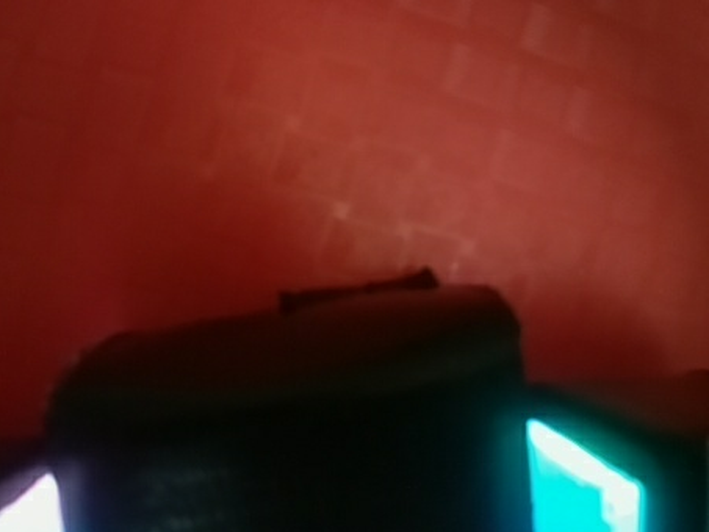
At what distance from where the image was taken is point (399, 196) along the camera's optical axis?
0.217ft

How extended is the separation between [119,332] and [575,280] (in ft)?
0.194

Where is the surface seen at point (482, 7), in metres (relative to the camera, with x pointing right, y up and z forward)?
(0.016, 0.033, 0.067)

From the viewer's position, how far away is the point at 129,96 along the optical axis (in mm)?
59

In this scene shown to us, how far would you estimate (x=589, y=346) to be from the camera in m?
0.072

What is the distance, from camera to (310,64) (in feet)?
0.207

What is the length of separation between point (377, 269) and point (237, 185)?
2.0 cm

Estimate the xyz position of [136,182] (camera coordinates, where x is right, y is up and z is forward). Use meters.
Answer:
(-0.026, 0.010, 0.060)

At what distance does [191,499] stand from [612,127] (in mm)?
68

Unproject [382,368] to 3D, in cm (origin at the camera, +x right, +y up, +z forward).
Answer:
(0.2, -0.8, 3.8)

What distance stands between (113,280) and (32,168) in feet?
0.055

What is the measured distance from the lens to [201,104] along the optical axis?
0.200ft

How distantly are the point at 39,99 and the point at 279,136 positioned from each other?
2.9cm

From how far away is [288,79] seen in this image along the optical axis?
0.206 ft

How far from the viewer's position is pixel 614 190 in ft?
0.233

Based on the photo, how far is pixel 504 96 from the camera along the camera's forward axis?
0.222 feet

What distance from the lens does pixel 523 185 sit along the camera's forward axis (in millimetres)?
69
